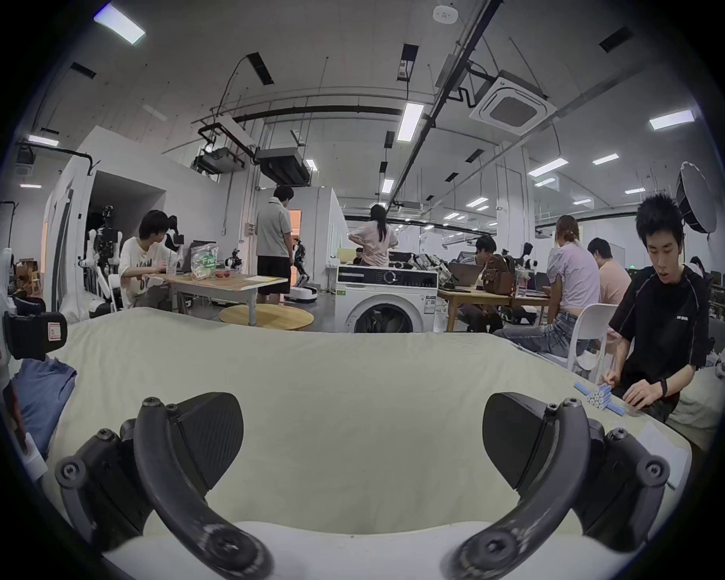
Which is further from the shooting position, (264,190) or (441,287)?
(264,190)

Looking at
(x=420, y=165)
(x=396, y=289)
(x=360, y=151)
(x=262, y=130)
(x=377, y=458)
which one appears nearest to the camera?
(x=377, y=458)

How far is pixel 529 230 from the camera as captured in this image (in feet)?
16.339

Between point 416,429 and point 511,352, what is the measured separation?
59.7 cm

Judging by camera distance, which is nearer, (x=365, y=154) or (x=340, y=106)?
(x=340, y=106)

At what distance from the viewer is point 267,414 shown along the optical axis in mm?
332

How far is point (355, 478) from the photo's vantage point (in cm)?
21.8

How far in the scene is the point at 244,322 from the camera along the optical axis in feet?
4.336

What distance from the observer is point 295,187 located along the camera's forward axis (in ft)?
18.736

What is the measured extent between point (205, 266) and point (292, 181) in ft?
17.958

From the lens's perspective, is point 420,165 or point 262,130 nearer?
point 262,130

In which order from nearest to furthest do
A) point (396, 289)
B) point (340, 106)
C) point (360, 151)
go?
point (396, 289), point (340, 106), point (360, 151)

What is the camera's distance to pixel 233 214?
5.068 m

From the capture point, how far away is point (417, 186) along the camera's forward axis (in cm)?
773.3

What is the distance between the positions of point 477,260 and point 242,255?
5.727m

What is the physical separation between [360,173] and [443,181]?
11.094ft

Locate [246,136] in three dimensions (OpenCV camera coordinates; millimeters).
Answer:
(-2406, -3201, 3295)

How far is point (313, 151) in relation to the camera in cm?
629.1

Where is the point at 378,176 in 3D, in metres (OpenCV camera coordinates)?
(0.595, -4.288, 7.400)

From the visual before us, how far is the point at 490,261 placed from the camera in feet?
4.198

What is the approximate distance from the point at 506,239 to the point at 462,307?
4.825 m

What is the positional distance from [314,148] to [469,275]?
23.098 ft

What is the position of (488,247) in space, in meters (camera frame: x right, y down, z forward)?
(1.263, -0.432, 1.887)
